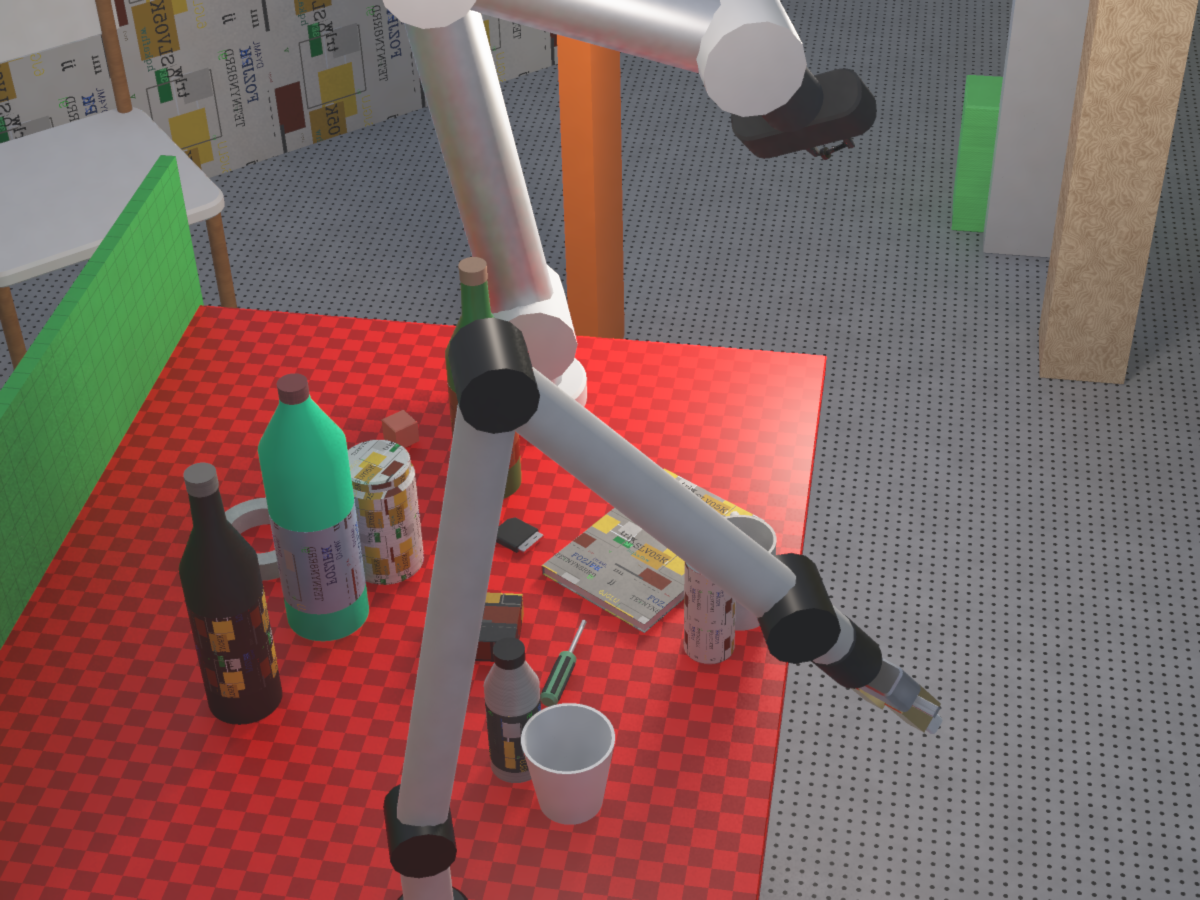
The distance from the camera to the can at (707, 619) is 1.9 m.
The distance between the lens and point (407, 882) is 1.6 m.
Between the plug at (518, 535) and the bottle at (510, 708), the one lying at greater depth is the plug.
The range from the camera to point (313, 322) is 2.4 m.
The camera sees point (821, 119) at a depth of 2.0 m.
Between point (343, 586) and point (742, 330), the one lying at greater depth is point (742, 330).
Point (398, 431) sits 2.2 m from the camera.
